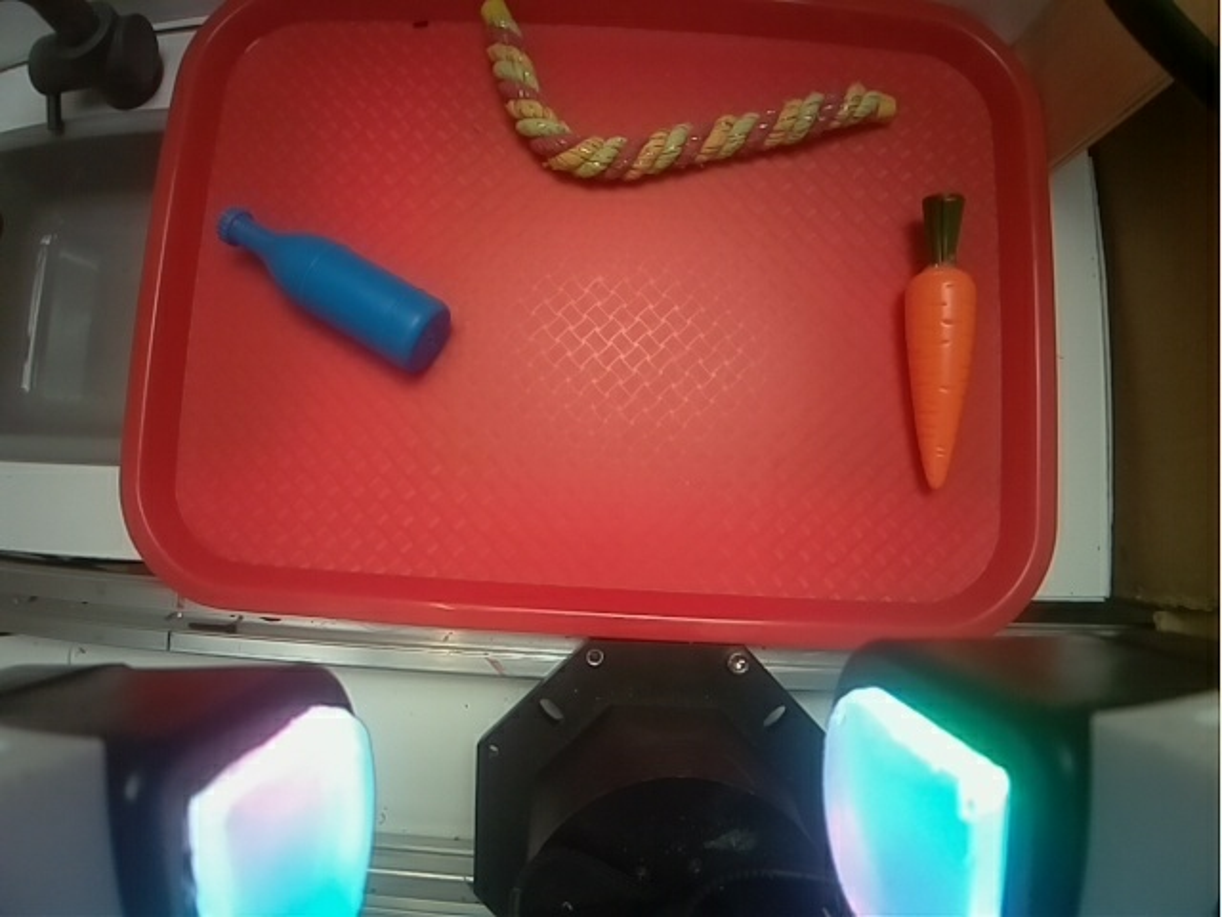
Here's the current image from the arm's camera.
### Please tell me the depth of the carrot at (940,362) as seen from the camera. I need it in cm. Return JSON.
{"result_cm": 27.4}

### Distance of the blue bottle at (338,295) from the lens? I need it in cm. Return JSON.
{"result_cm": 27.4}

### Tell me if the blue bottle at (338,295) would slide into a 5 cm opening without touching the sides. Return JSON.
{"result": true}

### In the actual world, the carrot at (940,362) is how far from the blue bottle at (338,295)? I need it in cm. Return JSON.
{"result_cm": 26.8}

